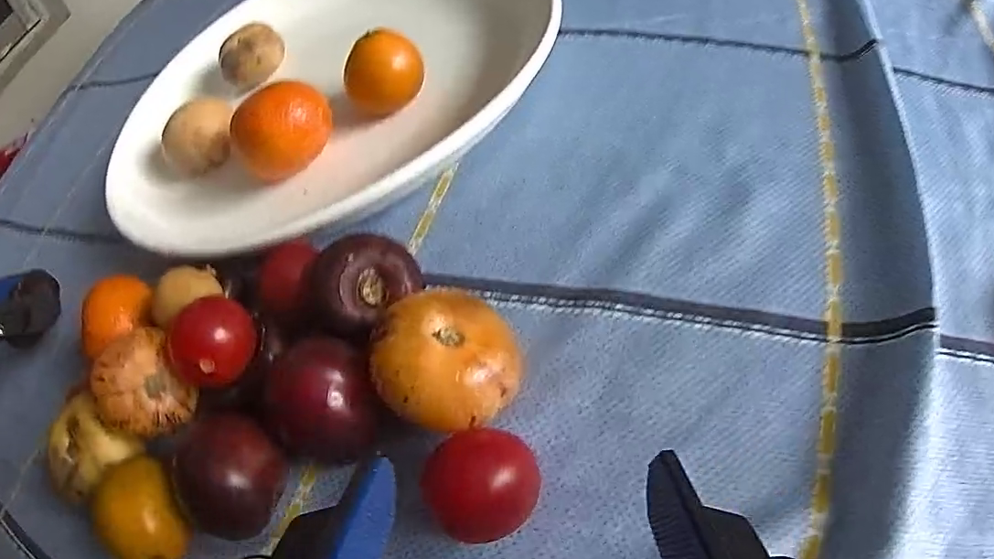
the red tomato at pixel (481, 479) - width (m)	0.03
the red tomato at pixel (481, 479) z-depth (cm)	14
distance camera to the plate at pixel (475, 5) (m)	0.29
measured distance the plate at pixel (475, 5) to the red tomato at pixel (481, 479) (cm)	26
